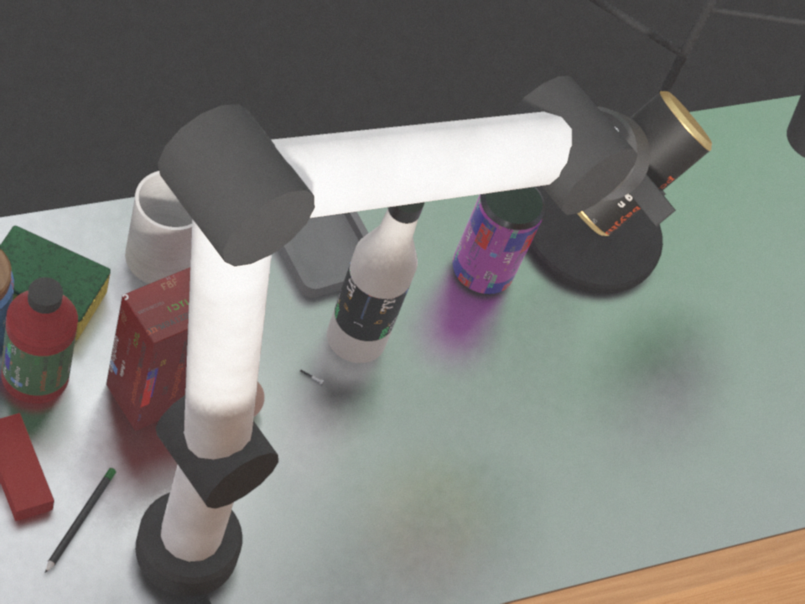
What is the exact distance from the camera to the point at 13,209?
2.867m

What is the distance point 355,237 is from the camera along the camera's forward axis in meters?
1.945

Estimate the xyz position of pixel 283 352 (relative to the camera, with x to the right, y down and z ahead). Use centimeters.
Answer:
(-11.5, 4.9, 185.3)

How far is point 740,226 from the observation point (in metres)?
2.073

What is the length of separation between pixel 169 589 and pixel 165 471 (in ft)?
0.408

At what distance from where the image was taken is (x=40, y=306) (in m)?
1.658

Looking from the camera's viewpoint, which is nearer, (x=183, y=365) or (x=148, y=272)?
(x=183, y=365)

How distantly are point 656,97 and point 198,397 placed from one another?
0.478 metres

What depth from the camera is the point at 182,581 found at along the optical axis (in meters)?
1.661

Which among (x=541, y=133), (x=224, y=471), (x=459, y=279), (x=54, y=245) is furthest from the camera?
(x=459, y=279)

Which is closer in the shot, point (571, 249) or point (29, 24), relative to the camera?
point (571, 249)

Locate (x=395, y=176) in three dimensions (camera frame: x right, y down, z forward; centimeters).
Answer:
(-0.5, -8.4, 127.5)

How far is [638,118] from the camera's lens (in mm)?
1613

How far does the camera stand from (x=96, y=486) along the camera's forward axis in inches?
68.08

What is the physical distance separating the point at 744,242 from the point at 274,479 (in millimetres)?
612

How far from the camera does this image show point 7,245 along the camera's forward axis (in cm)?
180.4

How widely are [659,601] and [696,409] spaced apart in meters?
0.732

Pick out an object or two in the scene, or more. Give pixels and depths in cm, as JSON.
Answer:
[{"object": "bottle", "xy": [38, 342], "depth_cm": 168.0}, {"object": "pen", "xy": [80, 518], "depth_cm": 169.9}]
